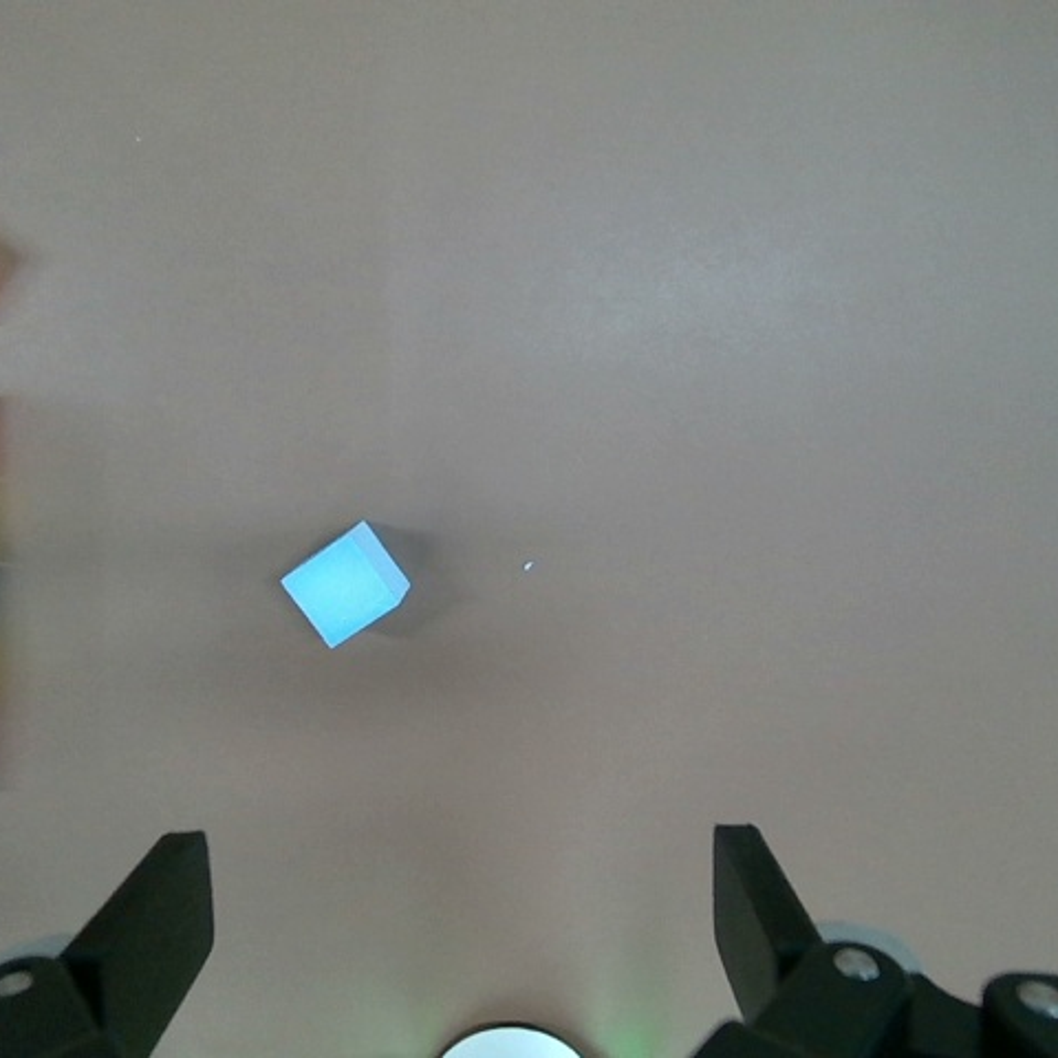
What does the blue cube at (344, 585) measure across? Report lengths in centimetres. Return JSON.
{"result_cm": 7.2}
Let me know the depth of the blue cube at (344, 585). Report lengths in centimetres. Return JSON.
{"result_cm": 58.8}
